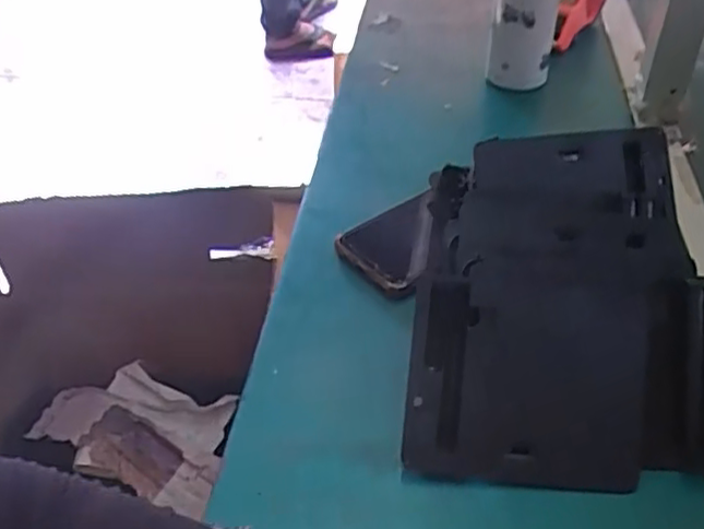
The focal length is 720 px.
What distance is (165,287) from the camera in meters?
0.954

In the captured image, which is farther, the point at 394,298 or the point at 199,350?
the point at 199,350

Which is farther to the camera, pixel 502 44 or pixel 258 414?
pixel 502 44

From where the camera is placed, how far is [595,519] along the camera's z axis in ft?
1.289

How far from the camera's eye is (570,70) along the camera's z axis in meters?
0.890

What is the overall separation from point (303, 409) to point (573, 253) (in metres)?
0.193

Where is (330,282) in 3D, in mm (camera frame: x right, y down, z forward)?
(-16, 14, 545)

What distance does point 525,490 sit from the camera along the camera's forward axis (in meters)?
0.405

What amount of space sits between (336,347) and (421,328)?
0.262 ft

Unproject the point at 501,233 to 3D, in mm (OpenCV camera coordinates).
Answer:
(92, -19, 442)

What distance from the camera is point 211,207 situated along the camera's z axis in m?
0.857

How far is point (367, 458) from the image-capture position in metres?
0.426

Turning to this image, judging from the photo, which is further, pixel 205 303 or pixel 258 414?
pixel 205 303

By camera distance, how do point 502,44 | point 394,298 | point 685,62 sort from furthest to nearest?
point 502,44 → point 685,62 → point 394,298

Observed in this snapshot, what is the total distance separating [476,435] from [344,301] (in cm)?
16.0

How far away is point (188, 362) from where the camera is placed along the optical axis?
1.017 metres

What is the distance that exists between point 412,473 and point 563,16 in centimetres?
57.3

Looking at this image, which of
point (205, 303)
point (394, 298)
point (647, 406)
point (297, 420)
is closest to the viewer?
point (647, 406)

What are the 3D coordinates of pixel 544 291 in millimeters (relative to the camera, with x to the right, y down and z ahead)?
(114, 16, 424)

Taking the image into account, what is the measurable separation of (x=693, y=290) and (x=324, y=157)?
40.2 centimetres

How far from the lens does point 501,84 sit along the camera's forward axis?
801 millimetres

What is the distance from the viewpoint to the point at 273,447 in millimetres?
428

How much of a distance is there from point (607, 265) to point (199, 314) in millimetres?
652
